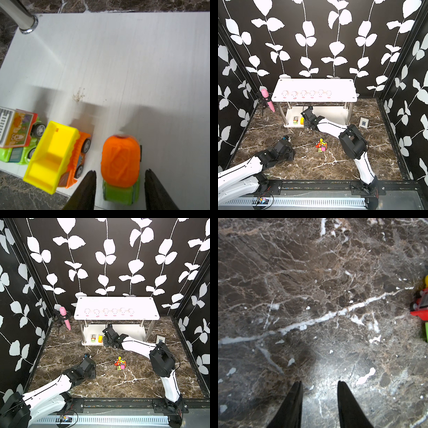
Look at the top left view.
How far is the ladder box located at (7,130) displaced sideways from the gripper fingers? Report lengths in inches. Leave out the unit. Use signs: + is right.
Answer:
-3.6
How far apart are the jaw tips and the yellow dump truck located at (54,154)? Report lengths in inches. Leave out the unit.
Answer:
2.1
You're looking through the wrist camera. How would you move to aim straight at the orange-and-green vehicle located at (120,160)? Report lengths in inches. Leave out the unit. Count right and up as positive.
Answer:
(0.0, 1.1)
Along the gripper frame's vertical axis, how far is the ladder box located at (7,130) from where the gripper points? Report lengths in inches. Leave out the unit. Use signs: + is up.
Answer:
1.2
find the forward offset of the ladder box located at (7,130) from the fingertips along the tool axis
Report lengths in inches. Leave out the unit.
Answer:
0.6
